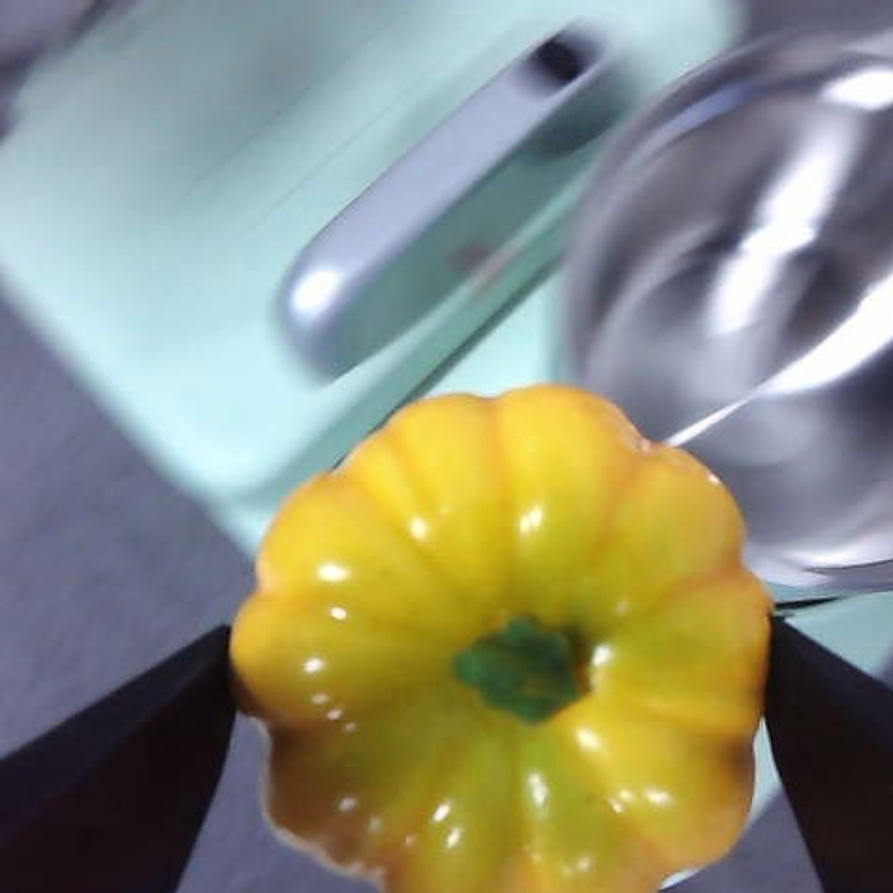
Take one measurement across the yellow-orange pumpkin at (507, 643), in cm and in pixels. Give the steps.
Actual size ≈ 6.7 cm
Endpoints: (232, 643), (767, 643)
Size in the image = 767 − 232 = 535 px
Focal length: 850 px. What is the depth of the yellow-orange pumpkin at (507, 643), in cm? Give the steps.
Depth = focal length × actual size ÷ size in the image = 850 × 6.7 ÷ 535 = 10.6 cm
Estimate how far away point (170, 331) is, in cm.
28.4
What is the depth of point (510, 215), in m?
0.287
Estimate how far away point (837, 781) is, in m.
0.096
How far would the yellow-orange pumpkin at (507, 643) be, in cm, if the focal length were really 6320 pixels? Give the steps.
Depth = focal length × actual size ÷ size in the image = 6320 × 6.7 ÷ 535 = 79.1 cm
